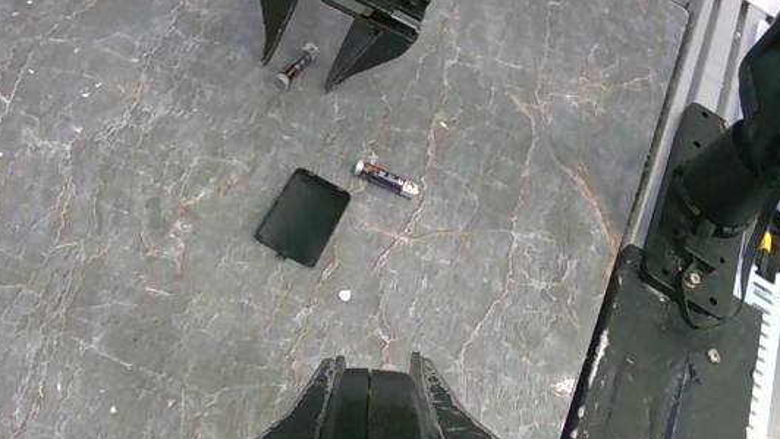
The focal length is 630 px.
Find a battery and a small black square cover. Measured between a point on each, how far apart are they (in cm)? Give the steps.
Battery: pixel (367, 171), depth ≈ 39.9 cm
Small black square cover: pixel (311, 203), depth ≈ 38.2 cm
Gap in the image plane ≈ 4.0 cm
Depth gap = 39.9 − 38.2 = 1.7 cm
Straight-line distance = √(gap in the image plane² + depth gap²) = √(4.0² + 1.7²) = 4.3 cm
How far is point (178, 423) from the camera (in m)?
0.31
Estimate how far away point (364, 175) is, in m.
0.40
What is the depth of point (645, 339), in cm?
41.6
